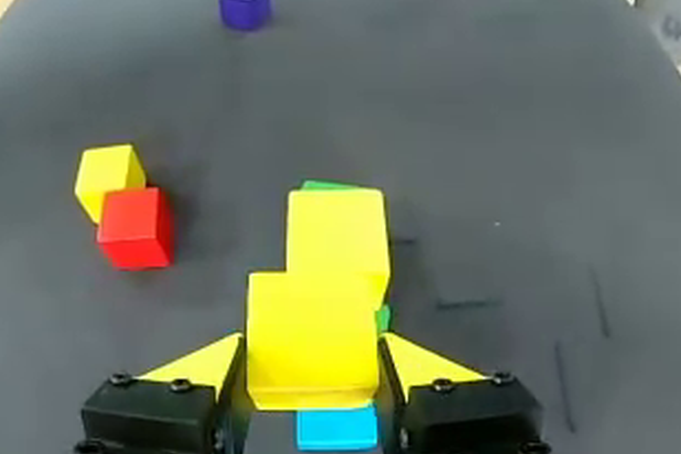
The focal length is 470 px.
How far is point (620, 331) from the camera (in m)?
0.201
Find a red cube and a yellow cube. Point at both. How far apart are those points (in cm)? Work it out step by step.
Red cube: at (135, 221), depth ~ 20.8 cm
Yellow cube: at (311, 340), depth ~ 10.1 cm
Gap across the image ~ 9.0 cm
Depth gap = 20.8 - 10.1 = 10.7 cm
Straight-line distance = sqrt(gap across the image**2 + depth gap**2) = sqrt(9.0**2 + 10.7**2) = 14.0 cm
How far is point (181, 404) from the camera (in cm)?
7.1
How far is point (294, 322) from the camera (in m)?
0.104
